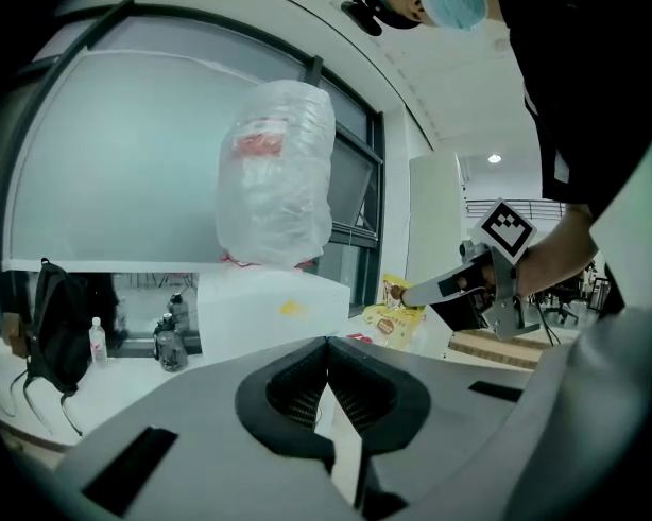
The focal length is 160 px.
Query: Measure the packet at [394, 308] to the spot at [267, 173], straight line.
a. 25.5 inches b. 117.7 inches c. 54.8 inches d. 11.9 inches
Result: d
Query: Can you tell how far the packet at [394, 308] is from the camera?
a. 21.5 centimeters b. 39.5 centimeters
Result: a
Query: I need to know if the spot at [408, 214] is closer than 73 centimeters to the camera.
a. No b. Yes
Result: a
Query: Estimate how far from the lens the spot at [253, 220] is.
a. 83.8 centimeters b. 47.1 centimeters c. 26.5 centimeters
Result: c
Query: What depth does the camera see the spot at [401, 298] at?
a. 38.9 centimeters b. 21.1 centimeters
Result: b
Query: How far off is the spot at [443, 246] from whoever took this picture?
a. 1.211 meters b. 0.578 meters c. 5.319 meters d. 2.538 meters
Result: a
